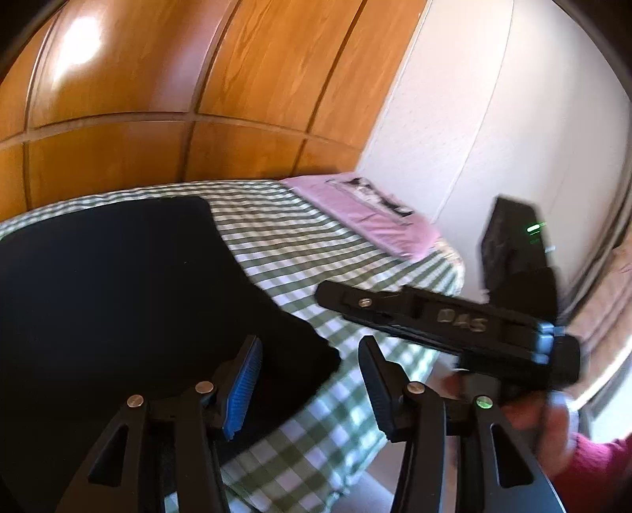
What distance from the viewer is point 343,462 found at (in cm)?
14.4

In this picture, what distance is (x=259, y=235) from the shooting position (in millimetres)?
372

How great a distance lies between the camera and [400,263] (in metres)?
0.45

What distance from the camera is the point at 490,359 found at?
8.3 centimetres

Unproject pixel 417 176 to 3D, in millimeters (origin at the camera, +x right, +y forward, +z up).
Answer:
(418, 843, 384)

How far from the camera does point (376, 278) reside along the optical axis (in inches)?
14.78

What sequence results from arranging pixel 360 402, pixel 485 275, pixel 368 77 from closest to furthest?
pixel 485 275 < pixel 360 402 < pixel 368 77

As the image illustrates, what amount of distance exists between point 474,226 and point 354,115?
0.61 metres

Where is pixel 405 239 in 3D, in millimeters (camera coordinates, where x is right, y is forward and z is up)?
(190, 464, 69)

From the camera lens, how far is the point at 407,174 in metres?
0.86

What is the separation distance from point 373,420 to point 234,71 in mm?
638

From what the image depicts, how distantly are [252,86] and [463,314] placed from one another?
1.974 ft

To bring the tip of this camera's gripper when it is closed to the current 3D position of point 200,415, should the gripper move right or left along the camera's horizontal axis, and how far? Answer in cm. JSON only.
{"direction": "left", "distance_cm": 3.4}

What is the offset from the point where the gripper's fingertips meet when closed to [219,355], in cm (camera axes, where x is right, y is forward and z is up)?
(-7.5, 4.9, -3.2)

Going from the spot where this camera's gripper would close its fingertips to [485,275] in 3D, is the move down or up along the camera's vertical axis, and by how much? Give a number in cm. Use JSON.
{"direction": "up", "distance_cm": 3.3}

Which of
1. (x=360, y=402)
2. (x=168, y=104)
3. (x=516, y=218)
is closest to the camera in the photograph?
(x=516, y=218)

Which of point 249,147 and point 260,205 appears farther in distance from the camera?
point 249,147

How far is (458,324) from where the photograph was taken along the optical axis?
0.09m

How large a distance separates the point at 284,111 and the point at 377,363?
661 millimetres

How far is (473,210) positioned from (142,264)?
3.256 feet

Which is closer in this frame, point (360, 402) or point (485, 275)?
point (485, 275)

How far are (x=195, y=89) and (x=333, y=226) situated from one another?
42.3 centimetres

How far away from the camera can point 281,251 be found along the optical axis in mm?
351

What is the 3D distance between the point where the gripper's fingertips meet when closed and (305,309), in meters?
0.13

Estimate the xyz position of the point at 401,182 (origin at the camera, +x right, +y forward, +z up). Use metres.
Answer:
(0.362, 0.888, 0.372)

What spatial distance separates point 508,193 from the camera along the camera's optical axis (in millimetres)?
650

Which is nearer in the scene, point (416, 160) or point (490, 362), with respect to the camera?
point (490, 362)
